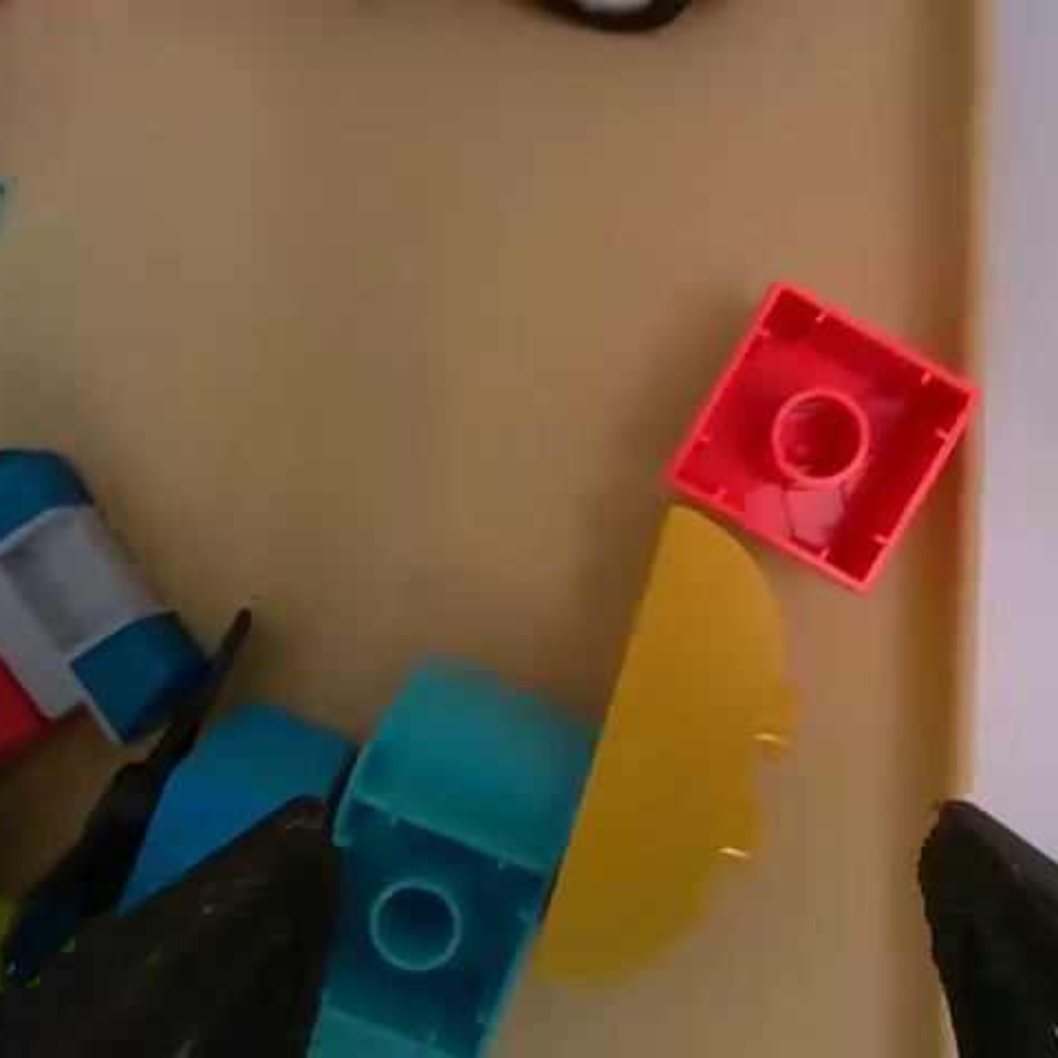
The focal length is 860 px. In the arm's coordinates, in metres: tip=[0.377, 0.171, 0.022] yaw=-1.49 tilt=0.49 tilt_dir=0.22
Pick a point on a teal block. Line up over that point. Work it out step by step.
Teal block: pixel (463, 825)
Spot straight below the gripper: (636, 807)
Gap right in the image ≈ -0.024 m
Gap up in the image ≈ -0.005 m
Image right, in the arm's axes = (cos(yaw), sin(yaw)) = (cos(-1.49), sin(-1.49)) = (0.081, -0.997)
Image up, in the arm's axes = (-sin(yaw), cos(yaw)) = (0.997, 0.081)
Move = gap right × image right + gap up × image up = -0.024 × (0.081, -0.997) + (-0.005) × (0.997, 0.081) = (-0.007, 0.024) m
Goal = tip + move = (0.377, 0.171) + (-0.007, 0.024) = (0.370, 0.195) m
Length of the move = √((-0.007)² + 0.024²) = 0.025 m
Lined up already (within 0.02 m)? 0.025 ≥ 0.02, so no
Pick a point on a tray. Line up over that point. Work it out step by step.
Tray: pixel (448, 287)
Spot straight below the gripper: (636, 807)
Gap right in the image ≈ -0.031 m
Gap up in the image ≈ 0.077 m
Image right, in the arm's axes = (cos(yaw), sin(yaw)) = (cos(-1.49), sin(-1.49)) = (0.081, -0.997)
Image up, in the arm's axes = (-sin(yaw), cos(yaw)) = (0.997, 0.081)
Move = gap right × image right + gap up × image up = -0.031 × (0.081, -0.997) + 0.077 × (0.997, 0.081) = (0.074, 0.037) m
Goal = tip + move = (0.377, 0.171) + (0.074, 0.037) = (0.451, 0.208) m
Length of the move = √(0.074² + 0.037²) = 0.083 m
Lined up already (within 0.02 m)? 0.083 ≥ 0.02, so no
